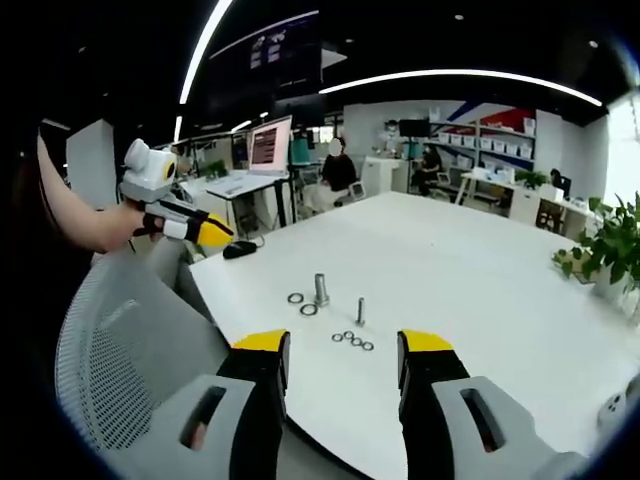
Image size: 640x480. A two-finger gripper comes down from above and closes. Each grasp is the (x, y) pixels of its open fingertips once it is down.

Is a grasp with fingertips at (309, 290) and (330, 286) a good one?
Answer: Yes

